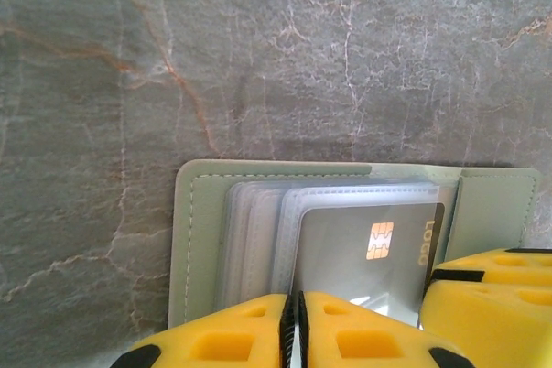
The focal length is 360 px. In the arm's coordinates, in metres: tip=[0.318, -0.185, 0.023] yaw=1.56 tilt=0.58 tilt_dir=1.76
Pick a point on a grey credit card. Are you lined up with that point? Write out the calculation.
Grey credit card: pixel (357, 248)
Where the gripper would land: (267, 280)
Offset right in the picture ~ 0.024 m
Offset up in the picture ~ 0.009 m
Picture right, in the arm's axes = (cos(yaw), sin(yaw)) = (cos(1.56), sin(1.56)) = (0.011, 1.000)
Picture up, in the arm's axes = (-sin(yaw), cos(yaw)) = (-1.000, 0.011)
Move = offset right * picture right + offset up * picture up = 0.024 * (0.011, 1.000) + 0.009 * (-1.000, 0.011) = (-0.009, 0.024) m
Goal = tip + move = (0.318, -0.185) + (-0.009, 0.024) = (0.309, -0.161) m
Length of the move = sqrt((-0.009)**2 + 0.024**2) = 0.026 m
Lined up (within 0.02 m)? 0.026 >= 0.02, so no
